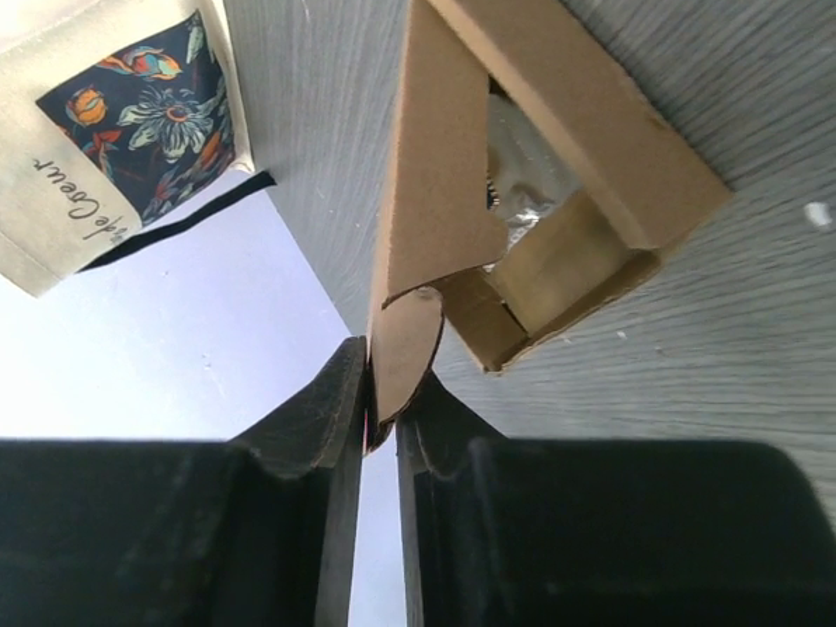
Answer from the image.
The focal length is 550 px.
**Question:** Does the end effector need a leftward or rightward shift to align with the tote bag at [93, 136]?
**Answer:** left

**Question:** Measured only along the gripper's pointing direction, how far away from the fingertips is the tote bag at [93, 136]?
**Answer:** approx. 26.7 cm

